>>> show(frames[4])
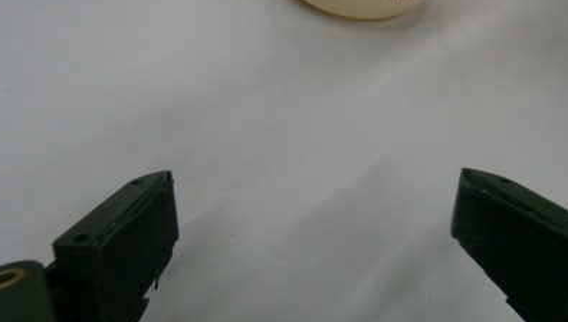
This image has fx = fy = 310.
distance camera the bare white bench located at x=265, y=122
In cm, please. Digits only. 14.1
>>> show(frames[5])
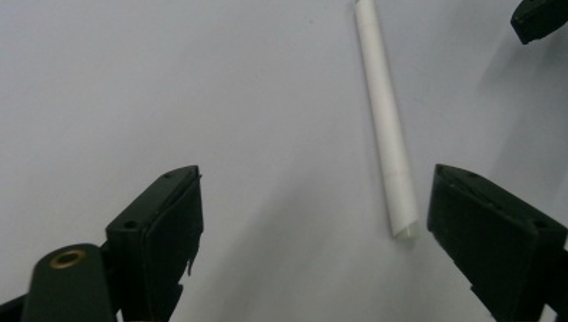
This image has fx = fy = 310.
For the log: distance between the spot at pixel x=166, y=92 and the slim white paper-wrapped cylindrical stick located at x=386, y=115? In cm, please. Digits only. 12.3
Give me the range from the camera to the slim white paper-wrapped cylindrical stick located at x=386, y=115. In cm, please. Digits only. 16.4
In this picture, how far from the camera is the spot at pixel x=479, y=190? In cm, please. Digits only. 7.9
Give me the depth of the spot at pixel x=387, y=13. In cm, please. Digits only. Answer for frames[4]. 17.0
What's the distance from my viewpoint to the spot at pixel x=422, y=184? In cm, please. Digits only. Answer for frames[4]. 13.1
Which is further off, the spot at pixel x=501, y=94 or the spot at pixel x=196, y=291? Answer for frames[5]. spot at pixel x=501, y=94
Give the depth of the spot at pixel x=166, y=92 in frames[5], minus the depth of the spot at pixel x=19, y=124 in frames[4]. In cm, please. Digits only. 4.7
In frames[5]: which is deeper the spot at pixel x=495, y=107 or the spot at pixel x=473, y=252 spot at pixel x=495, y=107
